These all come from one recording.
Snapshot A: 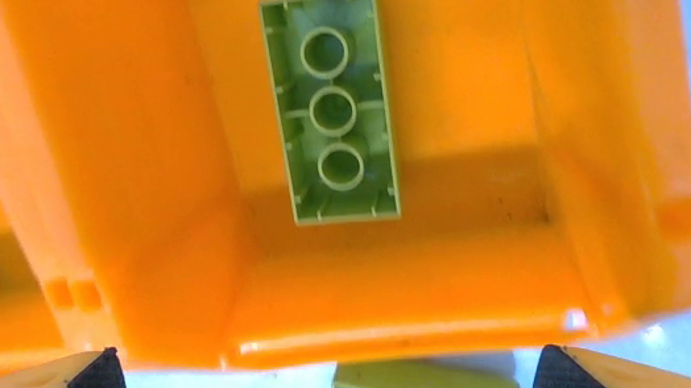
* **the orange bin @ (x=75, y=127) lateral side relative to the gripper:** left
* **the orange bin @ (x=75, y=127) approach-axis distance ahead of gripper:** 3 centimeters
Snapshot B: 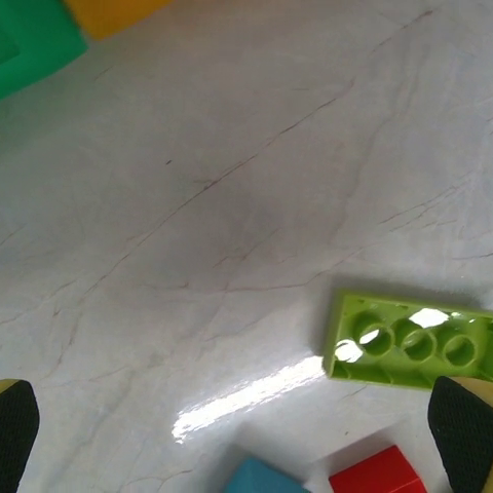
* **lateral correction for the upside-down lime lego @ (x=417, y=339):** right
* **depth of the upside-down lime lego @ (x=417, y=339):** 15 centimeters
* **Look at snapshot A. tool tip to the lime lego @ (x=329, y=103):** 8 centimeters
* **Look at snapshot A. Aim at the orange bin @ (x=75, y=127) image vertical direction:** up
